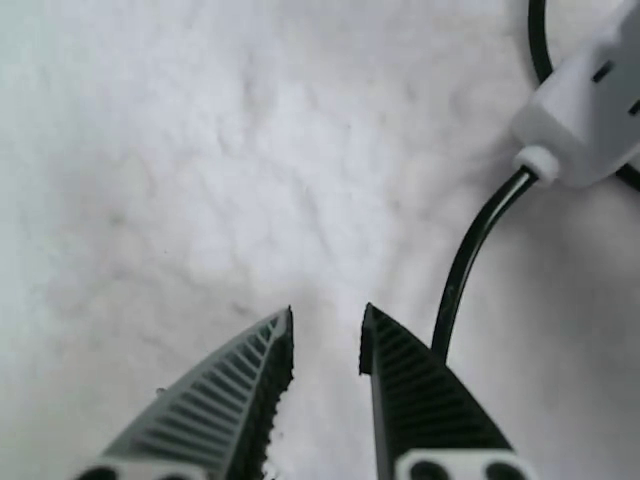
Pixel [562, 351] appears at a camera distance of 131 mm.
Pixel [116, 221] appears at a camera distance of 155 mm.
Pixel [465, 236] appears at a camera distance of 126 mm.
Pixel [158, 124] appears at a camera distance of 150 mm.
Pixel [542, 413] appears at a camera distance of 133 mm.
Pixel [421, 60] appears at a camera distance of 132 mm.
